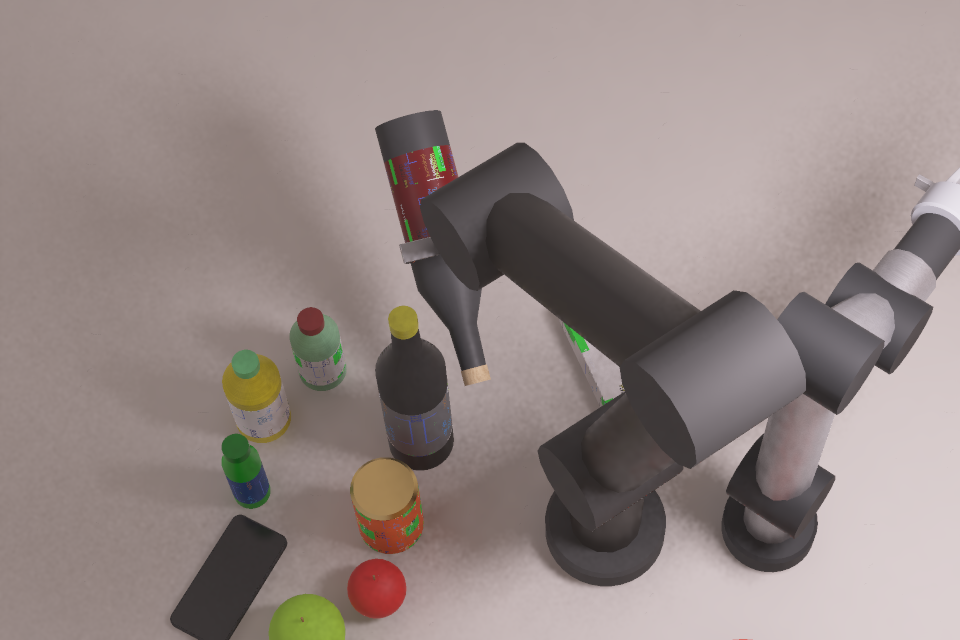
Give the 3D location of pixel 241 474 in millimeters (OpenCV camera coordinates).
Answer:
(-262, 170, 1968)

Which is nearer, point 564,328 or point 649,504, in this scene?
point 649,504

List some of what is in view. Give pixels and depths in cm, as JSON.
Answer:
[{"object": "bottle", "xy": [256, 397], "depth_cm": 199.5}]

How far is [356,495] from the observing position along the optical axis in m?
1.94

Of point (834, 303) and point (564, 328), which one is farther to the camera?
point (564, 328)

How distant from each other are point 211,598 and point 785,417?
690mm

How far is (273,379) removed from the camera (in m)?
2.00

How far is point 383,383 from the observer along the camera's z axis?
190.4cm

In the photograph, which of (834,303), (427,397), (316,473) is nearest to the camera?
(834,303)

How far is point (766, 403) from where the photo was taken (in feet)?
4.68

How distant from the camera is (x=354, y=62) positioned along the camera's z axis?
7.682ft

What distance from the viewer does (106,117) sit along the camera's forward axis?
231.3cm

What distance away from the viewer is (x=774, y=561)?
1965 mm

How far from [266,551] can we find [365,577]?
138mm

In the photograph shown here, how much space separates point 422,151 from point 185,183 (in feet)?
1.45

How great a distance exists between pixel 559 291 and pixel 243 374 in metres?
0.52

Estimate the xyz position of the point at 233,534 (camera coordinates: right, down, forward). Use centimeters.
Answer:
(-27.9, 24.3, 202.7)

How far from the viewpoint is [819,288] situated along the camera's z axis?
7.088 feet
